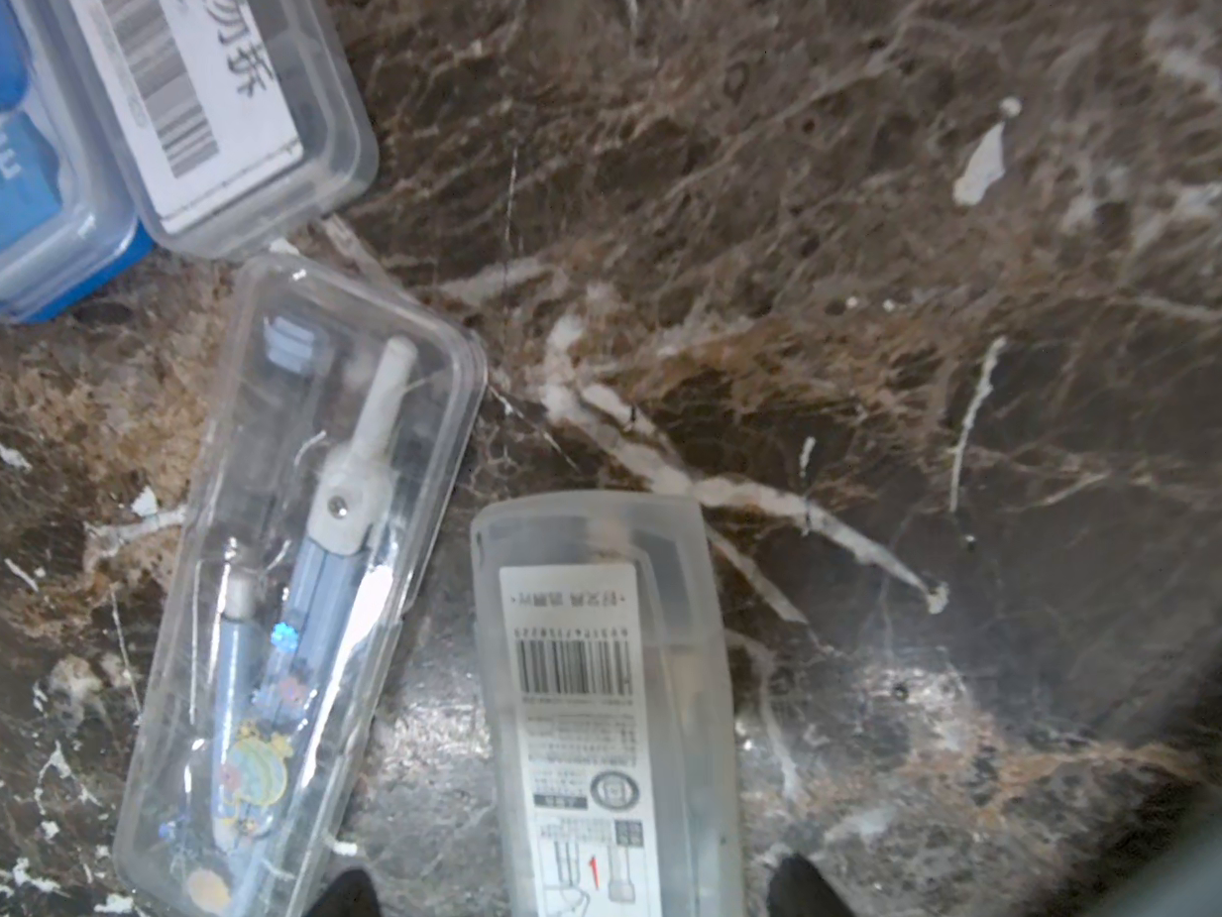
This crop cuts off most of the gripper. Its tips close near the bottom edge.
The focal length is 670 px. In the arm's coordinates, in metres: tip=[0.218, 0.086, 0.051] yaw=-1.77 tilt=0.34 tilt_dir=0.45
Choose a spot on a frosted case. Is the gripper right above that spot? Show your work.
Frosted case: at (612, 704)
Spot straight below the gripper: (604, 797)
Gap right in the picture ≈ 0.002 m
Gap up in the picture ≈ 0.017 m
Picture right, in the arm's axes = (cos(yaw), sin(yaw)) = (cos(-1.77), sin(-1.77)) = (-0.198, -0.980)
Picture up, in the arm's axes = (-sin(yaw), cos(yaw)) = (0.980, -0.198)
Move = gap right · picture right + gap up · picture up = 0.002 · (-0.198, -0.980) + 0.017 · (0.980, -0.198) = (0.016, -0.005) m
New position = tip + move = (0.218, 0.086) + (0.016, -0.005) = (0.234, 0.081) m
Length of the move = √(0.016² + (-0.005)²) = 0.017 m
Lined up (within 0.02 m)? 0.017 < 0.02, so yes
